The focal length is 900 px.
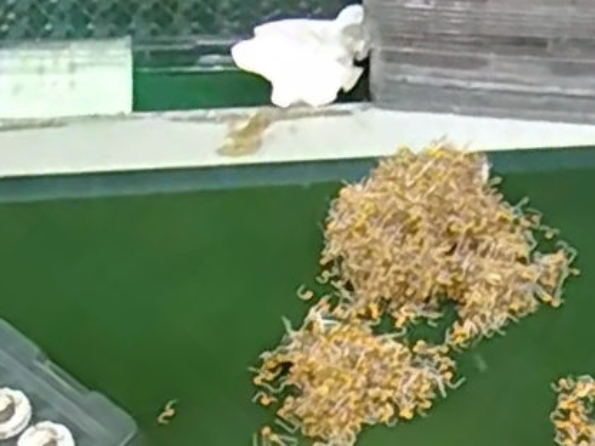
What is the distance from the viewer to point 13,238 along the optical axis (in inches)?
20.03

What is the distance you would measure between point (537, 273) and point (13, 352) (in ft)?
0.88

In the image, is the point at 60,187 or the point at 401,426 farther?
the point at 60,187

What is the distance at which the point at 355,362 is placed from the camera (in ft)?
1.40

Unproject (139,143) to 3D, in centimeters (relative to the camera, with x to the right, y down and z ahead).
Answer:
(-9.3, -4.7, 54.8)

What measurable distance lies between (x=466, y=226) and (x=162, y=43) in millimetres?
259

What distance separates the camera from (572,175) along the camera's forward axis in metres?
0.54

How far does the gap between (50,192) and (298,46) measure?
6.86 inches

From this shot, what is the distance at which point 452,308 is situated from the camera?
46.5 cm

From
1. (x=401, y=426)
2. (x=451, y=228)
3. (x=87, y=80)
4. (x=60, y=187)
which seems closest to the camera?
(x=401, y=426)

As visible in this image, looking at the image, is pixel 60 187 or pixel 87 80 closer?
pixel 60 187

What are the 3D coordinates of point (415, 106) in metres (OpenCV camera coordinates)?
(0.076, -0.075, 0.571)

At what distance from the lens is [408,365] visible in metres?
0.44

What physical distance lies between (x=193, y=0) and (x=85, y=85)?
107 mm

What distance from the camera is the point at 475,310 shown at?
46.2 cm

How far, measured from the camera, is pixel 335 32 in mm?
578

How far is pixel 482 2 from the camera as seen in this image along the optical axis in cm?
51.2

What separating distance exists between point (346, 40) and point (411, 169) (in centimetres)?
12.5

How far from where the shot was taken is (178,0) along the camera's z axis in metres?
0.65

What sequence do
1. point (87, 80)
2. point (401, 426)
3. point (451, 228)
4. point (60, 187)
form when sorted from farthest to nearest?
point (87, 80) > point (60, 187) > point (451, 228) > point (401, 426)

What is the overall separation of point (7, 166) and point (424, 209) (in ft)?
0.80

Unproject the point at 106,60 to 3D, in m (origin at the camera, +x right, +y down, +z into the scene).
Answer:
(-0.125, -0.107, 0.610)

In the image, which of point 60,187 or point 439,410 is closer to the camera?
point 439,410
